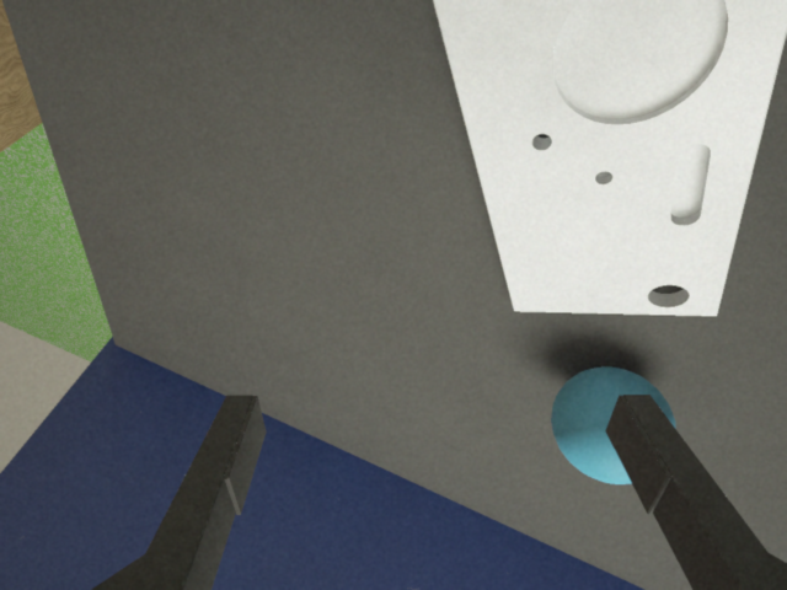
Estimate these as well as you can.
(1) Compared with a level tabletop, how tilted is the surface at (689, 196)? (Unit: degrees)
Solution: 0
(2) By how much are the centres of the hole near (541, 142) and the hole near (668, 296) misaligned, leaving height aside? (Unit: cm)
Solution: 9.3
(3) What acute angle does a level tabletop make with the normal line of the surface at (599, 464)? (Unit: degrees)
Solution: 67
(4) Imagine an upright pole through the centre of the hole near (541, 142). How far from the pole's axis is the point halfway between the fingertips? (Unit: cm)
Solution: 1.6
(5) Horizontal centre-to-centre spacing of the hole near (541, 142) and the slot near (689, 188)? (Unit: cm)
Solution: 5.2
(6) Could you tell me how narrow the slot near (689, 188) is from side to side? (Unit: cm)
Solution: 0.9
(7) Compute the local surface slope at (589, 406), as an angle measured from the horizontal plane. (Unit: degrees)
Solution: 79
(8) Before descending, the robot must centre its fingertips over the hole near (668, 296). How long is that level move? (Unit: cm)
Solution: 9.5
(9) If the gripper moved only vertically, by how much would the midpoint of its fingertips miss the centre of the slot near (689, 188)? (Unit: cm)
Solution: 6.2
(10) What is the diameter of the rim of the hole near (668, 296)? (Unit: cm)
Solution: 1.5
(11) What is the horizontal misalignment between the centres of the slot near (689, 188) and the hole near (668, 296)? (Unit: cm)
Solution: 5.7
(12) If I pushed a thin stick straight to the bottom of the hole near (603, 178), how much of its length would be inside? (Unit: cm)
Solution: 0.4
